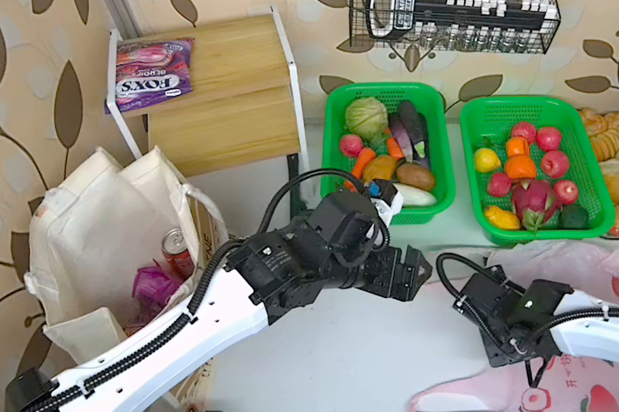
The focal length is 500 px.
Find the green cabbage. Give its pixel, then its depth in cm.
(367, 115), 111.7 cm
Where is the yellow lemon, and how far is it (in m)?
(486, 160), 1.091 m
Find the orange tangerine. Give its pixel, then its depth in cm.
(520, 166), 106.2 cm
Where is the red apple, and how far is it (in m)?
(556, 165), 1.069 m
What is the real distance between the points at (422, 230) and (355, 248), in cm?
49.7
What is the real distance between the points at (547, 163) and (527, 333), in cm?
56.8
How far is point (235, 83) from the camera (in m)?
0.828
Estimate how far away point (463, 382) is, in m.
0.837
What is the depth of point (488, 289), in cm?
67.8
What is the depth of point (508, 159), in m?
1.080
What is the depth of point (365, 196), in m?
0.579
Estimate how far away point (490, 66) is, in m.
1.139
